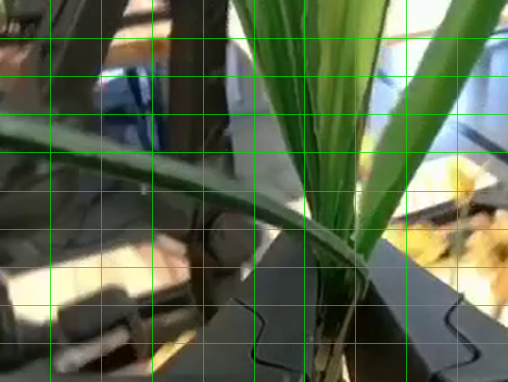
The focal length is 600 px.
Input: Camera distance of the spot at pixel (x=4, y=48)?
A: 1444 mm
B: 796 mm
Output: A
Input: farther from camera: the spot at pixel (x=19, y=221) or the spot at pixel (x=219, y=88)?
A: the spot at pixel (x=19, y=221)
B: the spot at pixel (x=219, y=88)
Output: B
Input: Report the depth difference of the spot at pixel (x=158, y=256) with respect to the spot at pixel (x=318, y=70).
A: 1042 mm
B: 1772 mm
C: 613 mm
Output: C
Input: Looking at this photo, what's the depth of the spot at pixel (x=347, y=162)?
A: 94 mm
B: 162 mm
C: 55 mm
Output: A
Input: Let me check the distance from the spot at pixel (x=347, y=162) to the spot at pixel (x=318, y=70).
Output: 15 mm
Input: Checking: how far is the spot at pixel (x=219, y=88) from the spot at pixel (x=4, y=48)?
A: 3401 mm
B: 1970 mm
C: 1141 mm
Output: C
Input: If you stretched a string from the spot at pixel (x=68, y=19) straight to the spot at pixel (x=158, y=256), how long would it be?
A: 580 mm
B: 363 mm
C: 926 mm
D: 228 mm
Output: B
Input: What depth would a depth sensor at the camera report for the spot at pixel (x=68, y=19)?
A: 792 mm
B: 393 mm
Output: B
